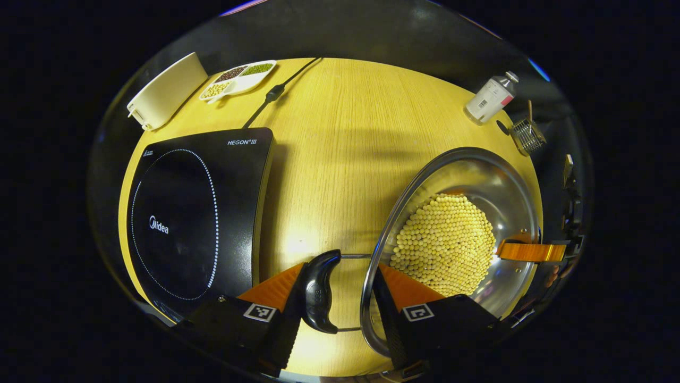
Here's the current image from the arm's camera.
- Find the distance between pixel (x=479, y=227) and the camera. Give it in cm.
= 16.8
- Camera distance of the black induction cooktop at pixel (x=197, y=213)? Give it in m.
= 0.116
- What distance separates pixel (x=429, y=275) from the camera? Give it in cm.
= 15.5
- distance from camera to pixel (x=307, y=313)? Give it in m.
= 0.093
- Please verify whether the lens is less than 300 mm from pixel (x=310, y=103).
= Yes
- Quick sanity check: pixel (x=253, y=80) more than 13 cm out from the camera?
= Yes
